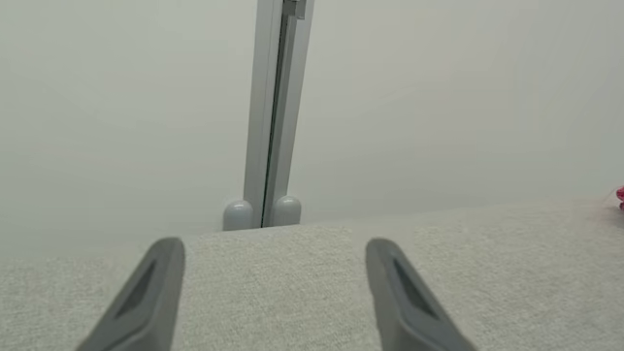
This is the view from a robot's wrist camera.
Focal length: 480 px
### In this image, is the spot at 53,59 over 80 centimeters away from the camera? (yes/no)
No

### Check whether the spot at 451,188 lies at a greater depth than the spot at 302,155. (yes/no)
Yes

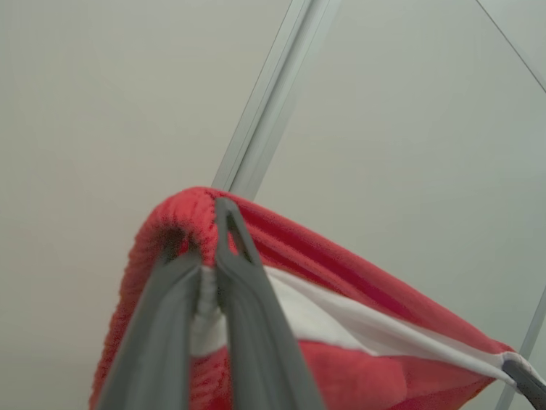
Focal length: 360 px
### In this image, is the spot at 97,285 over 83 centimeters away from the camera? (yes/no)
No

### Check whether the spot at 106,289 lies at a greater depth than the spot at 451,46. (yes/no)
No

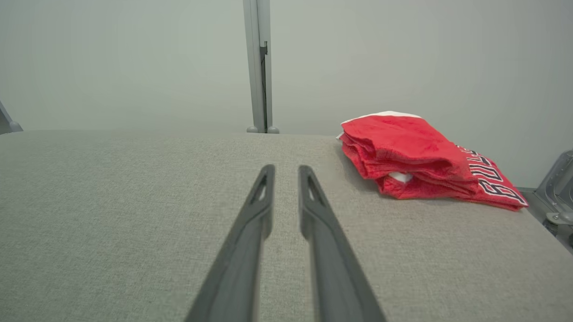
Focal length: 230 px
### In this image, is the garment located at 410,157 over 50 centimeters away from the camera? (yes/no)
No

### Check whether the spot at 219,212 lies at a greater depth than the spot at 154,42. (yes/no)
No

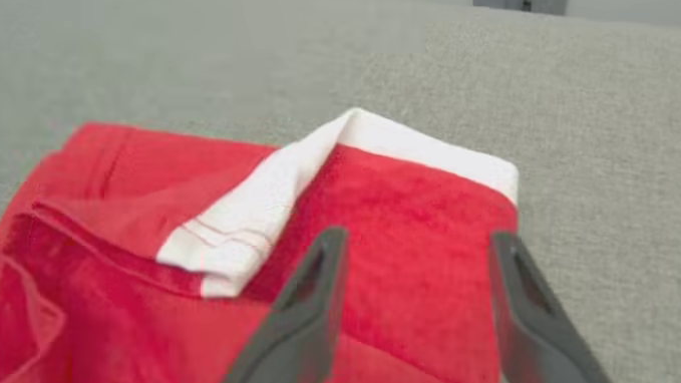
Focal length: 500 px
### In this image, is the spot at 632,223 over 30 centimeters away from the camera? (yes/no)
No

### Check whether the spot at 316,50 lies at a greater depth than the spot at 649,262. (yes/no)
Yes

